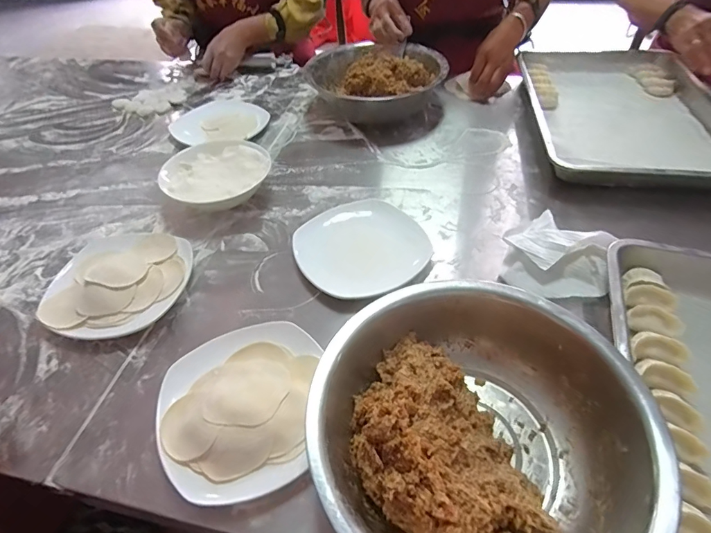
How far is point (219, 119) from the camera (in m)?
0.843
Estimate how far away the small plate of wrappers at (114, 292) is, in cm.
56.7
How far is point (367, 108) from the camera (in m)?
0.826
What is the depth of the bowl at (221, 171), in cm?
69.0
